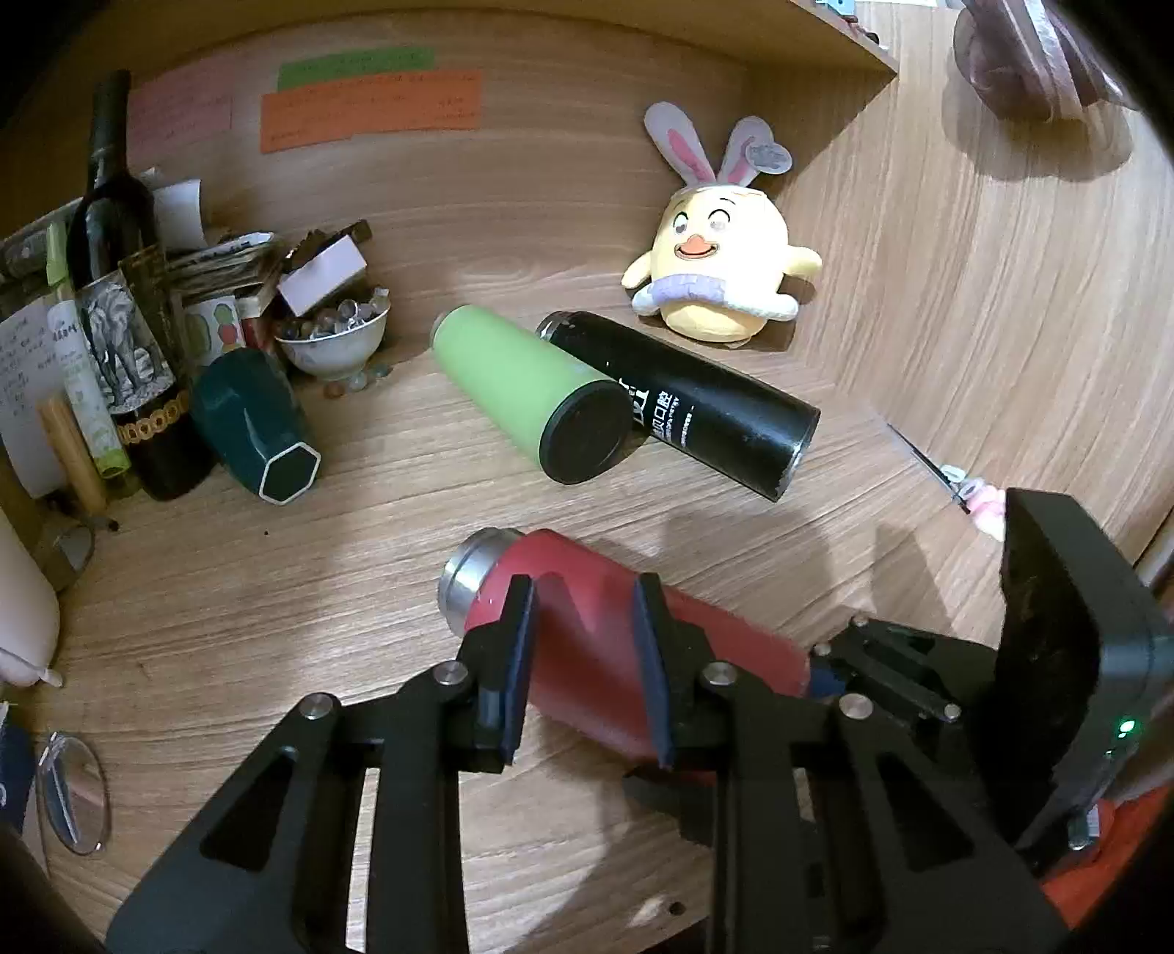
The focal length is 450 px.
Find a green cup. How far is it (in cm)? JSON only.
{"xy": [560, 409], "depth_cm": 23.1}
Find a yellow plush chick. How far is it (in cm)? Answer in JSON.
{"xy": [719, 260], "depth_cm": 38.7}
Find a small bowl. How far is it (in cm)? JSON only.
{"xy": [336, 356], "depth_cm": 31.5}
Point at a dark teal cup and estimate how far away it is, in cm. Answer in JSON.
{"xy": [246, 412], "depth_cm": 20.3}
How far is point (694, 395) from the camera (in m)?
0.267
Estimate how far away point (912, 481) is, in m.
0.308
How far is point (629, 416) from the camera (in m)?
0.269
